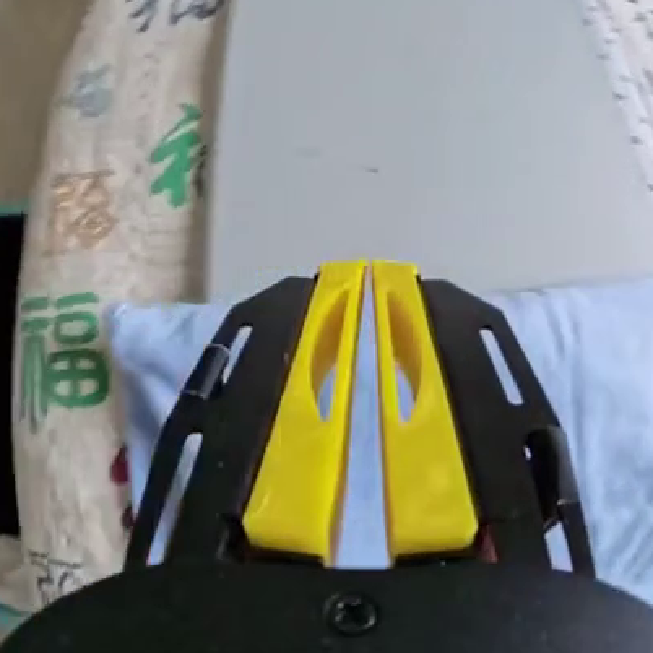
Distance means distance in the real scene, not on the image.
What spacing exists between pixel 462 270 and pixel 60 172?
1.349 ft

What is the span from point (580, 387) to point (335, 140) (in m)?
0.337

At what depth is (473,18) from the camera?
474 millimetres

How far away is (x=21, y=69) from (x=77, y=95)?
868 millimetres

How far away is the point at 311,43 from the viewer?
437 millimetres

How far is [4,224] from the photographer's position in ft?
1.769

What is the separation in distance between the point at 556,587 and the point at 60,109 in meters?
0.568

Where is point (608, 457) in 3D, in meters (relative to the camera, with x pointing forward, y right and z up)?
(0.382, 0.267, -0.135)

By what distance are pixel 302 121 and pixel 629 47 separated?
0.551 m

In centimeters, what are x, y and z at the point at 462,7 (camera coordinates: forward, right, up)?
(47.6, 17.3, 40.9)

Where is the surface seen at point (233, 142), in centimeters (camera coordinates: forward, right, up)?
(40.3, -9.1, 17.2)

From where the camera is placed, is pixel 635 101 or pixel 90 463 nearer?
pixel 90 463

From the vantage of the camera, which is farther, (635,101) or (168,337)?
(635,101)

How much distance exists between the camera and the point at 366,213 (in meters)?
0.400

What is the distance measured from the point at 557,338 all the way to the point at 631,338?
9.9cm

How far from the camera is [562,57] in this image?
1.585 ft

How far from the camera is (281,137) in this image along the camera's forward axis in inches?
16.11

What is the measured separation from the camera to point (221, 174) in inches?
15.59

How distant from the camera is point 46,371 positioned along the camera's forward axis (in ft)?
1.183

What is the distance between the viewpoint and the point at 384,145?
41.7cm
